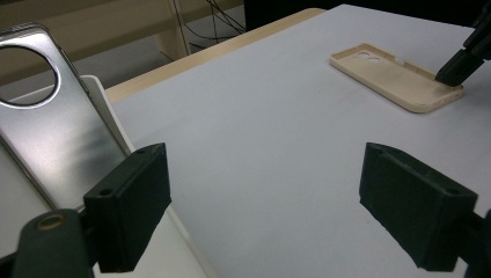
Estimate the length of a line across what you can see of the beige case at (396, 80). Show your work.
Actual size: about 17.0 cm
Edge pixels: (338, 53), (446, 103)
Size in the image = sqrt((446 - 338)^2 + (103 - 53)^2) = 119 px
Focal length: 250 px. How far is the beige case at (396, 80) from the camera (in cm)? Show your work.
Distance = focal length * actual size / size in the image = 250 * 17.0 / 119 = 35.7 cm
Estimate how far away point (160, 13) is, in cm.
153.9
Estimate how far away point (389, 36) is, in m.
0.448
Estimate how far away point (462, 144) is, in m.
0.256
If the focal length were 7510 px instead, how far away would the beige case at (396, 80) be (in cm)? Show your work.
Distance = focal length * actual size / size in the image = 7510 * 17.0 / 119 = 1072.9 cm
